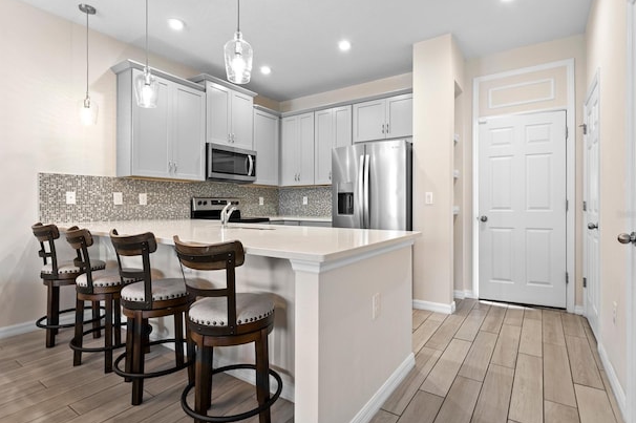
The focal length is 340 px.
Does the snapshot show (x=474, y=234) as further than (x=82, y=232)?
Yes

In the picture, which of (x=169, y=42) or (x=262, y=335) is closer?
(x=262, y=335)

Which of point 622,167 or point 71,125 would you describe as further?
point 71,125

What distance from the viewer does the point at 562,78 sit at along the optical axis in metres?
3.45

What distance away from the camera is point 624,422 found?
1.61 m

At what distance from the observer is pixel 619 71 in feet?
6.02

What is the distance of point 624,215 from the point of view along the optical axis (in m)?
1.68

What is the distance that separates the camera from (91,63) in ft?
10.7

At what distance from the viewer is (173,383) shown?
200 centimetres

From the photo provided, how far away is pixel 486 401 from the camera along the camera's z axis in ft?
5.95

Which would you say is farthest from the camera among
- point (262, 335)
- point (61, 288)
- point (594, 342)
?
point (61, 288)

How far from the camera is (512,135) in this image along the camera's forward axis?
3.66 metres

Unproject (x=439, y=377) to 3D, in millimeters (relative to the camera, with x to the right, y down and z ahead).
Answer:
(748, 1024, 2070)

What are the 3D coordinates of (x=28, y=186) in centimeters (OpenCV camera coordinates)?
(-244, -21, 285)

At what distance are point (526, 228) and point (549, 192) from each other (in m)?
0.43

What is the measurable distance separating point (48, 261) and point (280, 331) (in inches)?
97.3

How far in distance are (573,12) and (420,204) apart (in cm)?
211

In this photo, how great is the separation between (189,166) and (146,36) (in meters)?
1.33

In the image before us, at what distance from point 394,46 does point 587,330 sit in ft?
10.6

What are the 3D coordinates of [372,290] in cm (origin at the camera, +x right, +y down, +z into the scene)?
(28, 41, 173)

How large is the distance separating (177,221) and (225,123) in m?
1.50

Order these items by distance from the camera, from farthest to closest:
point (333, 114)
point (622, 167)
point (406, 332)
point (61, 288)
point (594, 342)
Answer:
point (333, 114) > point (61, 288) > point (594, 342) > point (406, 332) > point (622, 167)

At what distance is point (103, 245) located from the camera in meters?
3.08
